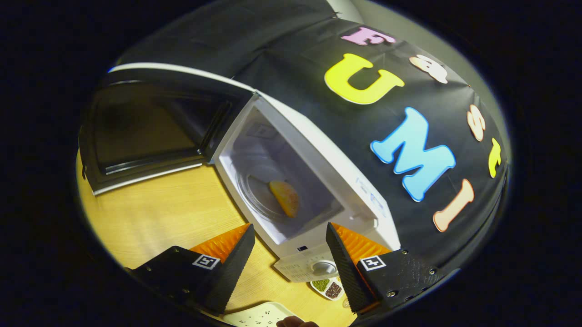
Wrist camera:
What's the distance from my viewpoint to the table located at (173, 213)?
approx. 19.6 centimetres
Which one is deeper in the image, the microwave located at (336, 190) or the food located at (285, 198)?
the food
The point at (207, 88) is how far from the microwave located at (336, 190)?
approx. 26.6 centimetres
